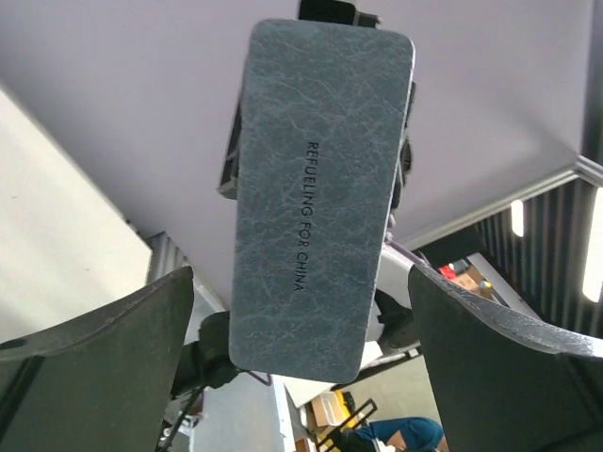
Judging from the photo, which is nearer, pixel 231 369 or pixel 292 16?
pixel 231 369

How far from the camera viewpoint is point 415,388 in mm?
4131

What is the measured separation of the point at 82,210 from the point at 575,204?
353.2cm

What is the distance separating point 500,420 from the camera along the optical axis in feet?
0.261

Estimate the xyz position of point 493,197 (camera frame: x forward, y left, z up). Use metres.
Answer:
(0.898, -0.473, 0.070)

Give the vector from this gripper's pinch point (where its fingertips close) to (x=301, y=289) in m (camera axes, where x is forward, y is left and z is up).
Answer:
(0.000, -0.002, -0.008)

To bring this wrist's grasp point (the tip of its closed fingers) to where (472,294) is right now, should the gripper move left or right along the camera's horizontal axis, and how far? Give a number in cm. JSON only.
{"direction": "right", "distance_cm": 5.3}

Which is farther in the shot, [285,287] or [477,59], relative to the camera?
[477,59]

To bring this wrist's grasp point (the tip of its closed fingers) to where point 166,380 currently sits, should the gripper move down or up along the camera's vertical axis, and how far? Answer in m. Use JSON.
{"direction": "down", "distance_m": 0.033}

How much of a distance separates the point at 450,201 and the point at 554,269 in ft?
10.865

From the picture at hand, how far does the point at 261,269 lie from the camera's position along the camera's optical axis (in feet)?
0.485

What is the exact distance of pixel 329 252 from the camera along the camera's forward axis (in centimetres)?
14.5

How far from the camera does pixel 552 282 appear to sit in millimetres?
3529

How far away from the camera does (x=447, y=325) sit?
0.109m

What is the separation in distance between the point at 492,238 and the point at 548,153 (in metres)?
3.740

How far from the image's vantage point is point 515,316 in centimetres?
9.1

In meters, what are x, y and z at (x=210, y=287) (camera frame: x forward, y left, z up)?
(0.869, 0.213, -0.145)

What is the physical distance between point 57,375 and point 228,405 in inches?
27.91

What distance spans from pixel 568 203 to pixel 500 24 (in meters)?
3.008

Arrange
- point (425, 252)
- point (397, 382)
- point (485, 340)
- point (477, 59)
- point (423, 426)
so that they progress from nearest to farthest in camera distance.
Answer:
point (485, 340), point (477, 59), point (425, 252), point (423, 426), point (397, 382)

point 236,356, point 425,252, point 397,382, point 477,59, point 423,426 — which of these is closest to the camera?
point 236,356

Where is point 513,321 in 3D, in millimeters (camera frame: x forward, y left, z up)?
(87, -51, -23)

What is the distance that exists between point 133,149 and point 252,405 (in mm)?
587

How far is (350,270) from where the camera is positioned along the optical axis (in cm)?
14.6

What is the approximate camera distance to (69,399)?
71 mm

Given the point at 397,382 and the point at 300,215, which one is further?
the point at 397,382

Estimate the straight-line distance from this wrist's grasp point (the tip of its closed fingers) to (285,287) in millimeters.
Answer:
9
